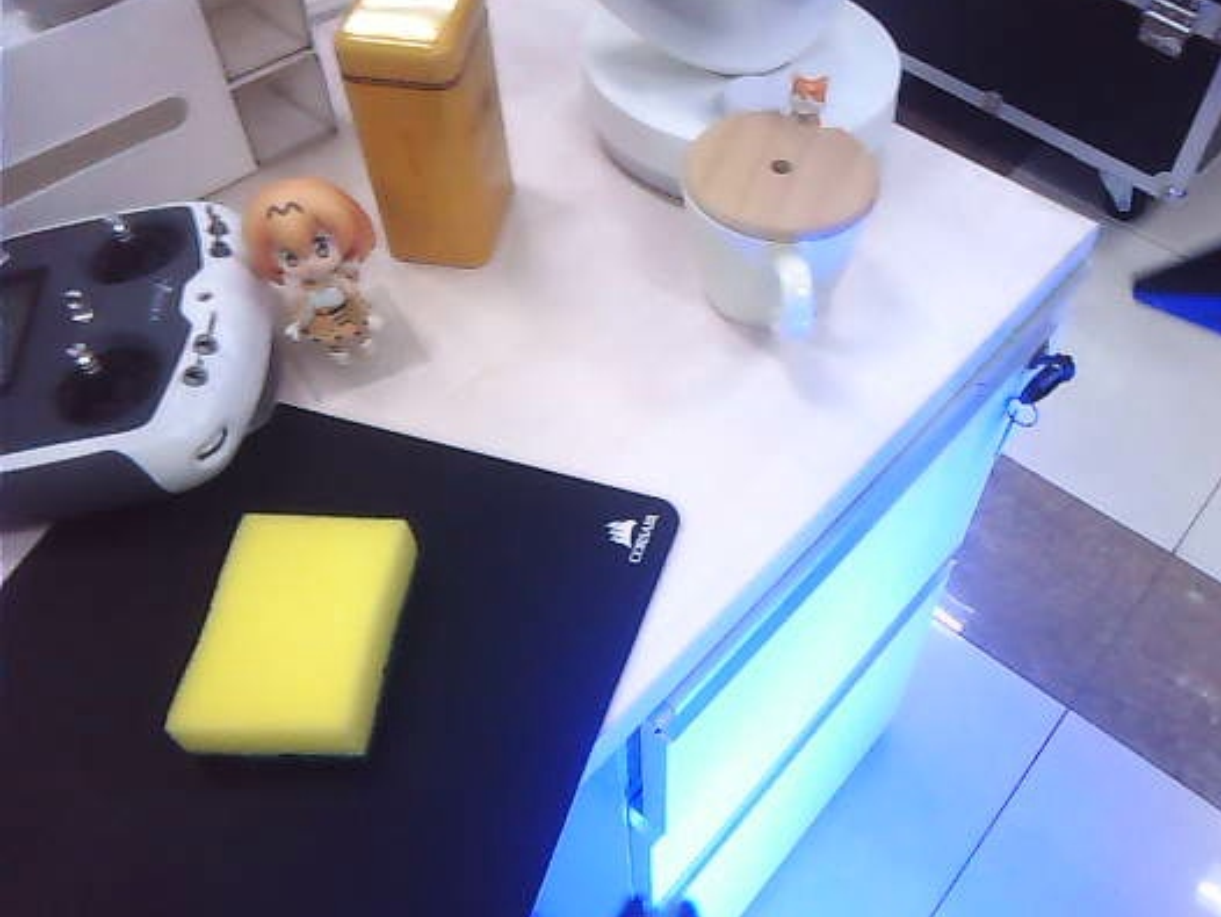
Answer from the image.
### At what distance from the camera does the yellow cleaning sponge appear?
[A] 0.892 metres [B] 0.408 metres
[B] 0.408 metres

### How long is it, the yellow cleaning sponge?
[A] 0.047 metres [B] 0.102 metres [C] 0.032 metres [D] 0.070 metres
[B] 0.102 metres

### the yellow cleaning sponge broader than 0.09 metres
[A] No [B] Yes
[A] No

